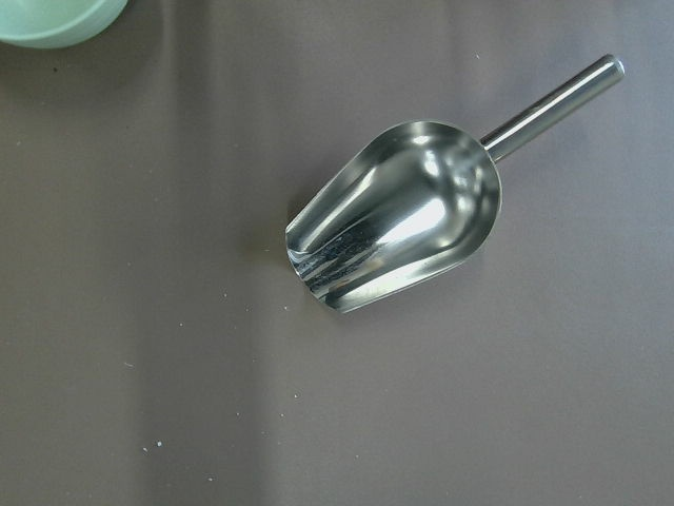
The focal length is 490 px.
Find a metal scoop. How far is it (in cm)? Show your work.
Pixel: (411, 208)
Edges: (416, 121), (497, 212)
Size in the image = √((497 − 416)² + (212 − 121)²) = 122 px
Physical size ≈ 7.7 cm
Depth = focal length × physical size ÷ size in the image = 490 × 7.7 ÷ 122 = 30.9 cm
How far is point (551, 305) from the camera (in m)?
0.35
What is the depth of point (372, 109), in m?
0.35
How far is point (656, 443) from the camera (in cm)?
34.8
